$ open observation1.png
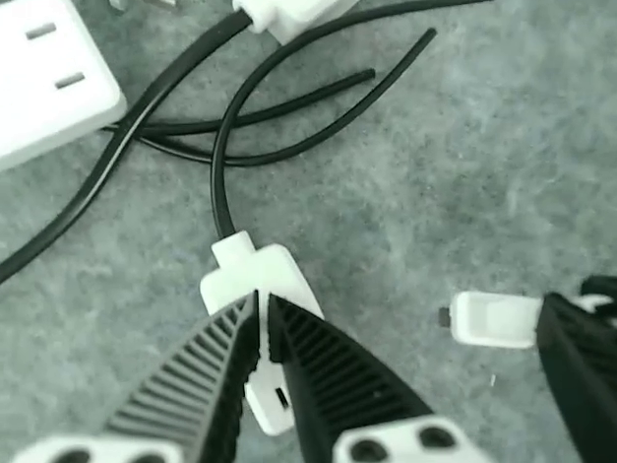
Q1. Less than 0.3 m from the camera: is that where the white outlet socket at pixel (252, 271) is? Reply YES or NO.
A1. YES

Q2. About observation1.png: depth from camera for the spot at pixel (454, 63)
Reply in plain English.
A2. 0.157 m.

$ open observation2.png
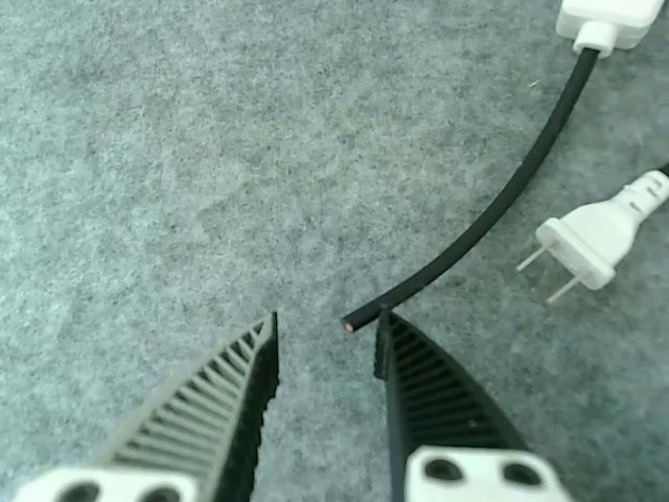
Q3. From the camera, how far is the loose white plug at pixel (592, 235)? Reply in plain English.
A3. The loose white plug at pixel (592, 235) sits about 0.137 m away.

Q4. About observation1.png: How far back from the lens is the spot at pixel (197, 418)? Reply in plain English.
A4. Approximately 0.077 m.

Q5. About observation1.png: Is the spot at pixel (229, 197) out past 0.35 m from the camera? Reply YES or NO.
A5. NO

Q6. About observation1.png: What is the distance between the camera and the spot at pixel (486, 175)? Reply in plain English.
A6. Depth: 0.159 m.

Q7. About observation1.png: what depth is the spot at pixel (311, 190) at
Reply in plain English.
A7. I'd estimate 0.147 m.

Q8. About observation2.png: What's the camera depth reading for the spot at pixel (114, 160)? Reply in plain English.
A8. 0.191 m from the camera.

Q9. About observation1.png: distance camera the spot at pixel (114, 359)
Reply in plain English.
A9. Looks like 0.134 m.

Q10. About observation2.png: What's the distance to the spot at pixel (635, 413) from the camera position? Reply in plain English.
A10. 0.135 m from the camera.

